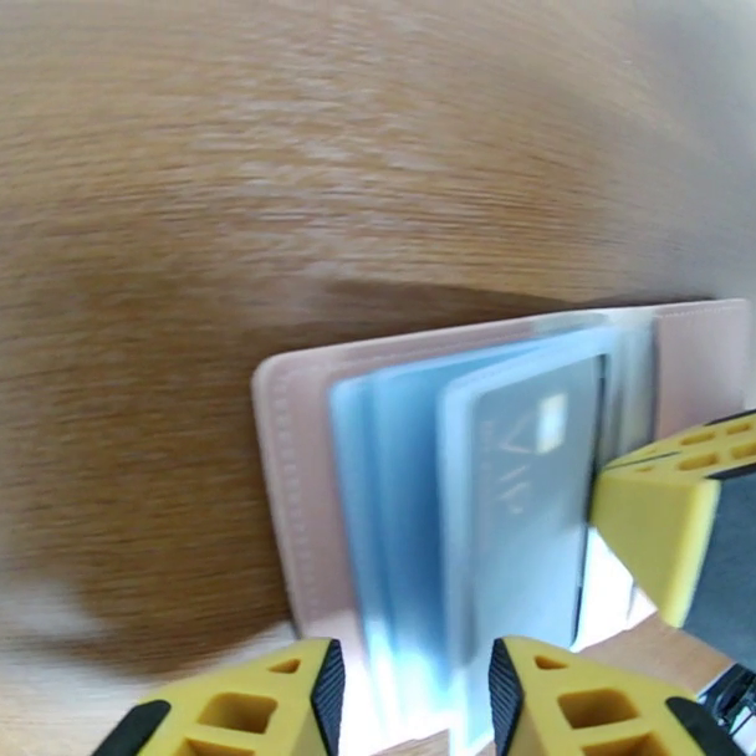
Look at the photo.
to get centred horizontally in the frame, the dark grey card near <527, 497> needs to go left.
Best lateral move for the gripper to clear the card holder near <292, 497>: right.
